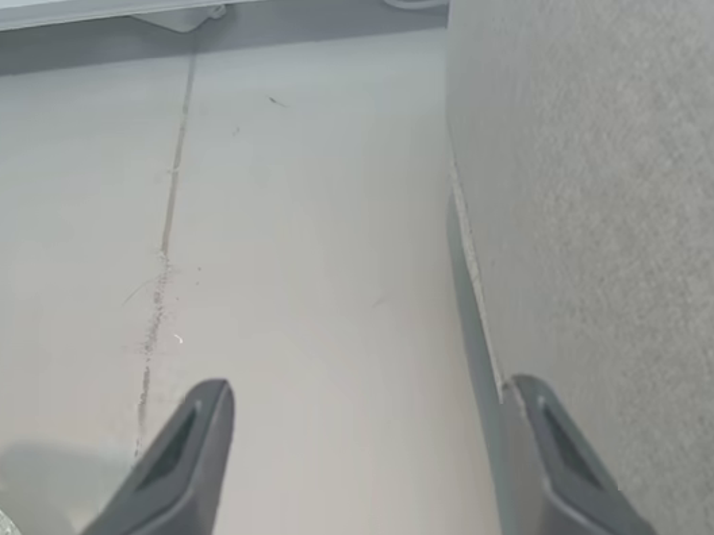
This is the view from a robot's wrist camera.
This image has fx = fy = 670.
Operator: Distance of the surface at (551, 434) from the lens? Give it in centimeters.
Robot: 9.0 cm
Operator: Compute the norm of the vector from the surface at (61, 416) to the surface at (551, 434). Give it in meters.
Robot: 0.425 m
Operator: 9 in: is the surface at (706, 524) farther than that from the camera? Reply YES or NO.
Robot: NO
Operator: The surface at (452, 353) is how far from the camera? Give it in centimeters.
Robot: 45.3 cm
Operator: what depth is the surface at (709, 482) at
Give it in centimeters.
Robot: 12.9 cm
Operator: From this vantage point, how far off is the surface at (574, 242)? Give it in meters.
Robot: 0.189 m
